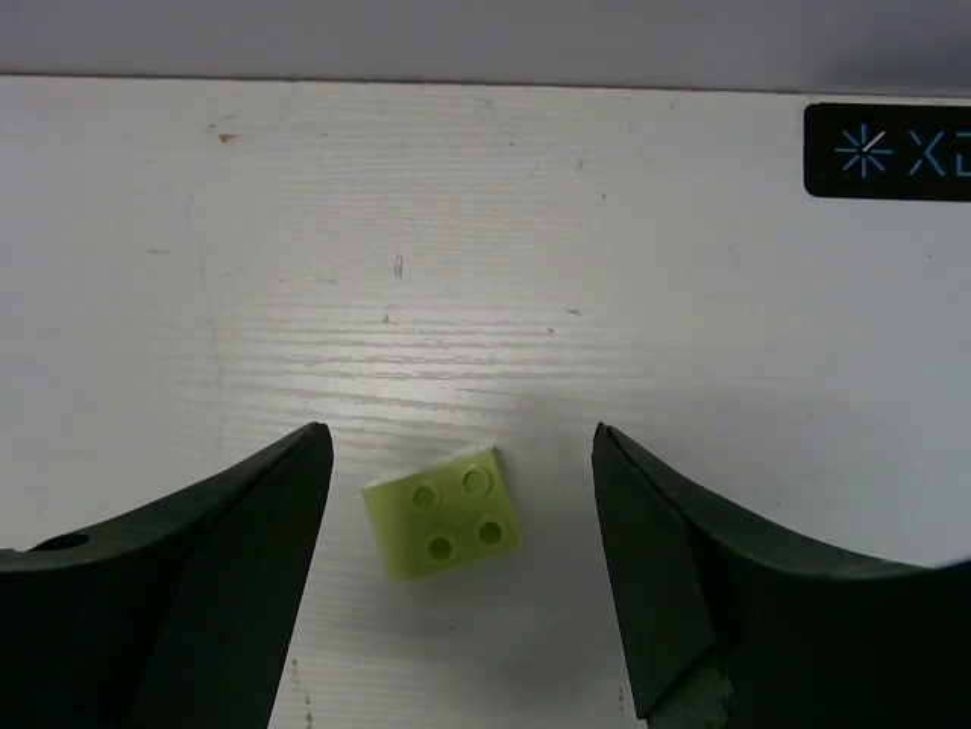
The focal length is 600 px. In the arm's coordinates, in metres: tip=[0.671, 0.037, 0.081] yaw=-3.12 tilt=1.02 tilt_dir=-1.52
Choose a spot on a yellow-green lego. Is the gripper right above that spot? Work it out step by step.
Yellow-green lego: pixel (443, 517)
Going straight down, the gripper lands at: (476, 442)
Gap right in the image ≈ -0.009 m
Gap up in the image ≈ -0.024 m
Image right, in the arm's axes = (cos(yaw), sin(yaw)) = (cos(-3.12), sin(-3.12)) = (-1.000, -0.022)
Image up, in the arm's axes = (-sin(yaw), cos(yaw)) = (0.022, -1.000)
Move = gap right × image right + gap up × image up = -0.009 × (-1.000, -0.022) + (-0.024) × (0.022, -1.000) = (0.008, 0.024) m
New position = tip + move = (0.671, 0.037) + (0.008, 0.024) = (0.679, 0.061) m
Distance to move = √(0.008² + 0.024²) = 0.025 m
Lined up (within 0.02 m)? 0.025 ≥ 0.02, so no
